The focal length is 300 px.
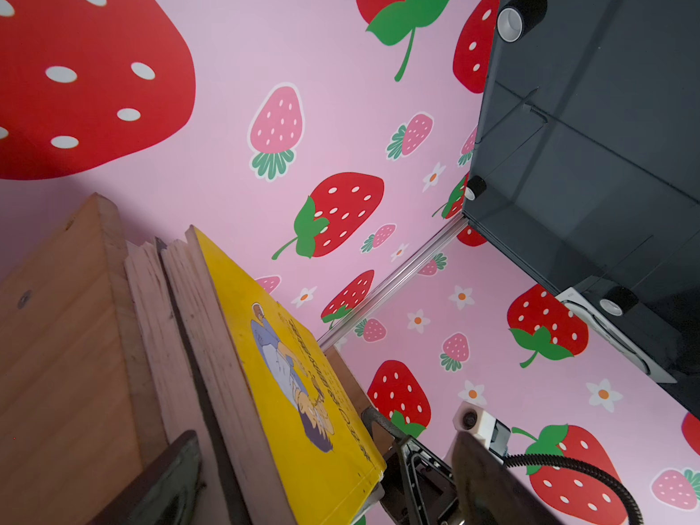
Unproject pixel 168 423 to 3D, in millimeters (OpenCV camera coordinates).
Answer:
(-65, 54, 100)

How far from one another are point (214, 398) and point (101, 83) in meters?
0.229

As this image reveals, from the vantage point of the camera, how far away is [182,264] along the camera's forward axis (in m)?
0.141

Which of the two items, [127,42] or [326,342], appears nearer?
[127,42]

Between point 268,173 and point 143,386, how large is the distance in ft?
0.934

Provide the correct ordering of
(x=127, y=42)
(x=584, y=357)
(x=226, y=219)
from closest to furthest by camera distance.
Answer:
(x=127, y=42), (x=226, y=219), (x=584, y=357)

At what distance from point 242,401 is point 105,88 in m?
0.235

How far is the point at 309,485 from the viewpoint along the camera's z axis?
0.108 meters

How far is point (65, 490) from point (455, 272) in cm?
86.9

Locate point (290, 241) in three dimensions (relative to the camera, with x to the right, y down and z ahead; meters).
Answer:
(-0.097, -0.029, 0.467)

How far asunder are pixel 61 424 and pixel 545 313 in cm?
89.9

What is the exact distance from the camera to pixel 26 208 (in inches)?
8.45

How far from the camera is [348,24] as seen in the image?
30.0 centimetres

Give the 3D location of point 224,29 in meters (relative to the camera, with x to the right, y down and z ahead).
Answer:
(-0.099, -0.169, 0.233)

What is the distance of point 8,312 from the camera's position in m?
0.150

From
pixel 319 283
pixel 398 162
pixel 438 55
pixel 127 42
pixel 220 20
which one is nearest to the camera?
pixel 127 42

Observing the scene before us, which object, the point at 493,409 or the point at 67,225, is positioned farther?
the point at 493,409

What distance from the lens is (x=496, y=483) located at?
0.070 m

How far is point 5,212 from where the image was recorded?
207 millimetres

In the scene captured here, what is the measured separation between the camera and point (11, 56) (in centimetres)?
16.7

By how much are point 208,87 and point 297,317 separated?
1.617ft

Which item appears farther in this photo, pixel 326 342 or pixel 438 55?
pixel 326 342

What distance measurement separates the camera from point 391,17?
32.8 centimetres
